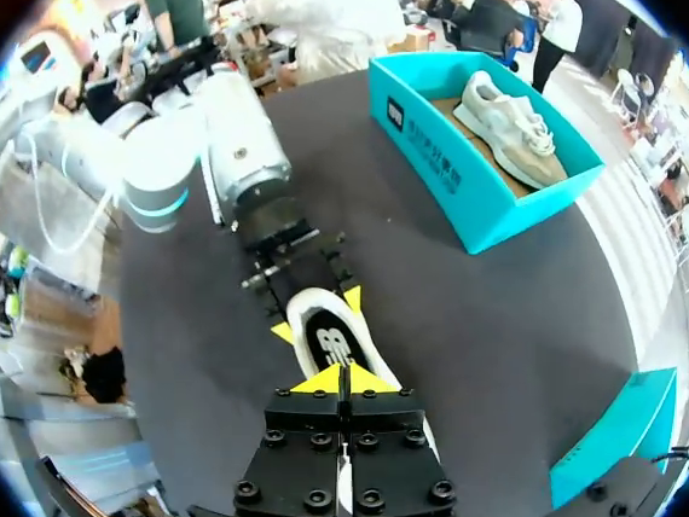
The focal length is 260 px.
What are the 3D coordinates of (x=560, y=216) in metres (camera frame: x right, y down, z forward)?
(0.418, -0.088, 0.358)

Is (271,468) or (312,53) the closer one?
(271,468)

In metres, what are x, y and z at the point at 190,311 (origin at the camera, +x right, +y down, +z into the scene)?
(-0.251, 0.083, 0.354)

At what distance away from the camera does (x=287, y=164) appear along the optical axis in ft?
0.93

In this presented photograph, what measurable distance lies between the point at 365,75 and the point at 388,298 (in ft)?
1.97

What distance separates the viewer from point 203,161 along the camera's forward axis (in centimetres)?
25.6

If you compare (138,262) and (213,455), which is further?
(138,262)

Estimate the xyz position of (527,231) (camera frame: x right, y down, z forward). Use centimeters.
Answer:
(31.4, -5.1, 35.4)

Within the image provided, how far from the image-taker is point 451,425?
0.860ft

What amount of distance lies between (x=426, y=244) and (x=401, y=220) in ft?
0.17

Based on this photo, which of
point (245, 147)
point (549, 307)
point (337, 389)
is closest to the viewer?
point (337, 389)

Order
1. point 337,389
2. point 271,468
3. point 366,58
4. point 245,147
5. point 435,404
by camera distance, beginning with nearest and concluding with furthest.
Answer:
point 271,468 → point 337,389 → point 245,147 → point 435,404 → point 366,58

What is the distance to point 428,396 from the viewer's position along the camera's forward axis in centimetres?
28.2

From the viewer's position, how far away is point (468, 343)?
0.30 m

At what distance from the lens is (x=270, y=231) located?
0.21m

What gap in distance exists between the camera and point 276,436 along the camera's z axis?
0.06 meters

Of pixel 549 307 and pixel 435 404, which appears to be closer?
pixel 435 404

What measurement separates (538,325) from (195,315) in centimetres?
53.9

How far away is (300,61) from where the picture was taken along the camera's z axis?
31.92 inches

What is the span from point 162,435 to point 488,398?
52.7 cm

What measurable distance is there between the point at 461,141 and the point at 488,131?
0.699 feet

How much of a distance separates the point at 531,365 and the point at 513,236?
0.21 metres

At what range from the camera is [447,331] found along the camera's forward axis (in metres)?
0.31
